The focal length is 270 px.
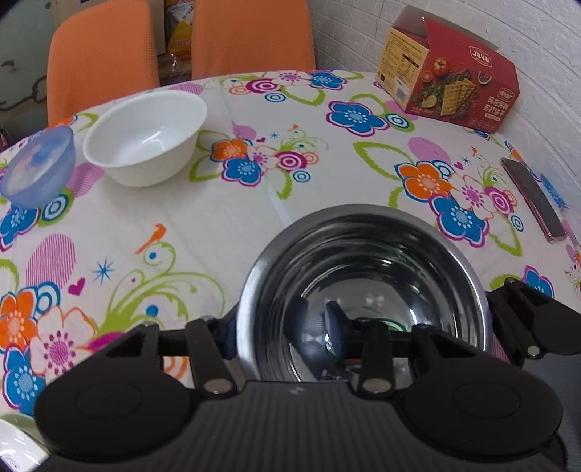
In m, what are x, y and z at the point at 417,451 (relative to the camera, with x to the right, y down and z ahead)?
(0.023, 0.041, 0.037)

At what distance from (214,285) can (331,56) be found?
99.9 centimetres

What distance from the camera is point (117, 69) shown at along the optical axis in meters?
0.488

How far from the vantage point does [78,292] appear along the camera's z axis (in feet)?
0.485

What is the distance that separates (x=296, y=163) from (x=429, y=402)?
230 millimetres

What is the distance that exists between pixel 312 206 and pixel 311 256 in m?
0.078

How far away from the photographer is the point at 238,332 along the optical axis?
0.112 meters

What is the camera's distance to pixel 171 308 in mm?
158

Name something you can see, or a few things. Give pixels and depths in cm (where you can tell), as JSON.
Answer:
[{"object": "flowered counter", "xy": [225, 225], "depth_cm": 19.9}, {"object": "blue bowl", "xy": [36, 165]}, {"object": "steel bowl", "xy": [363, 287], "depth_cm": 16.7}, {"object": "white bowl", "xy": [145, 138], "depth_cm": 23.3}]

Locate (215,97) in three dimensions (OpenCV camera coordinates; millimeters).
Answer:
(-109, -186, 301)

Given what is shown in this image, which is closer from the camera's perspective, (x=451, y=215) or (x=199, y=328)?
(x=199, y=328)

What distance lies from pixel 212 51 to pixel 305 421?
83.0 centimetres

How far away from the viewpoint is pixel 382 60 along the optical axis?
37.1cm

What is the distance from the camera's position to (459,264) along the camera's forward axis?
0.141m

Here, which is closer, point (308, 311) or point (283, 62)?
point (308, 311)

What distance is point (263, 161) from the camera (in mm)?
243

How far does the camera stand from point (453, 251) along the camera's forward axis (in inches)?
5.67

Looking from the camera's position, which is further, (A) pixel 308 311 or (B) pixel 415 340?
(A) pixel 308 311
